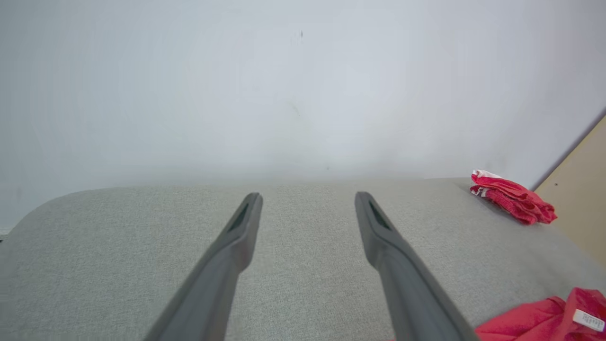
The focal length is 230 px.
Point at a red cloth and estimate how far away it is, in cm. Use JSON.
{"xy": [518, 200], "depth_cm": 48.5}
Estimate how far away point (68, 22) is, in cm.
35.9
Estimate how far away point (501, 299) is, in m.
0.31
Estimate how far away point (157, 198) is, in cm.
37.4
